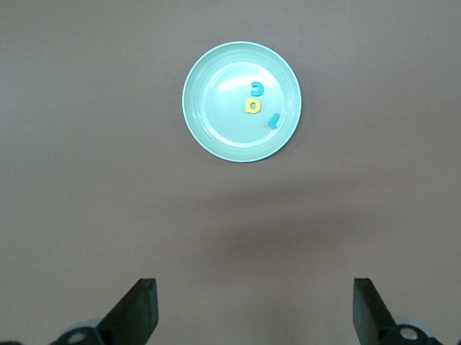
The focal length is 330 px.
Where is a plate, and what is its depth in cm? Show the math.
Position in the image: (241, 98)
Edge pixels: (241, 41), (241, 161)
Span in pixels = 161 - 41 = 120 px
Physical span ≈ 19.7 cm
Distance from the camera = focal length × physical span / span in pixels = 330 × 19.7 / 120 = 54.2 cm
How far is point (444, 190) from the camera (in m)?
0.598
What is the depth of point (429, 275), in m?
0.622
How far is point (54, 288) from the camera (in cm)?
62.1
